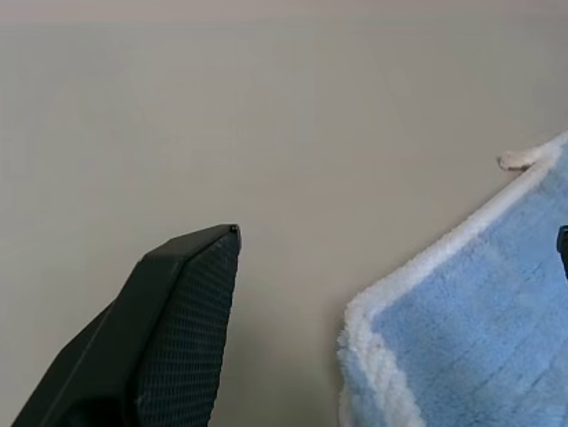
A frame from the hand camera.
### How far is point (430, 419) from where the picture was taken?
Somewhere near 5.5 in.

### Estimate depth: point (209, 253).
Looks like 3.4 in.

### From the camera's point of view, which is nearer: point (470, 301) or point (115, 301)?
Point (115, 301) is the nearer one.

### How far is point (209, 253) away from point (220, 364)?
About 0.8 in apart.

